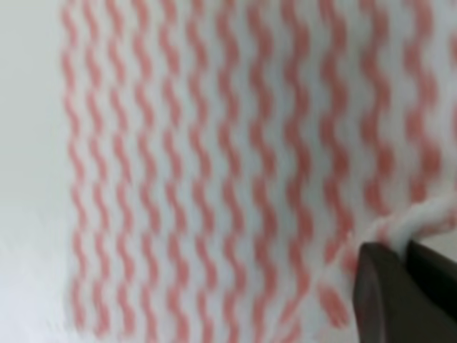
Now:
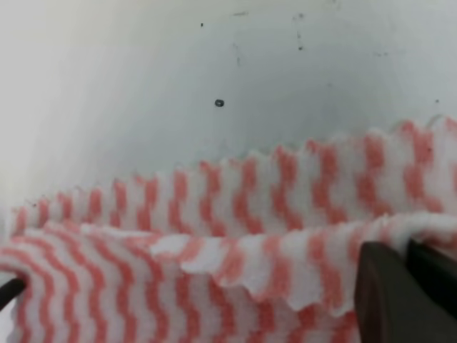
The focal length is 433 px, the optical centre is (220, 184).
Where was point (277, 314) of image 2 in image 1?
out of view
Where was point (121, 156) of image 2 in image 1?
out of view
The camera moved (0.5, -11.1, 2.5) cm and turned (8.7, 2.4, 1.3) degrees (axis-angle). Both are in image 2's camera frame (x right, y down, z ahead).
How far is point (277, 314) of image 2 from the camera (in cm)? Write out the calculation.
Same point in image 1: out of view, so can't triangulate
Depth by eye ≈ 14.1 cm
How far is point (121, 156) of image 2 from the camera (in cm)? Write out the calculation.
Same point in image 1: out of view, so can't triangulate
Depth by eye ≈ 18.5 cm
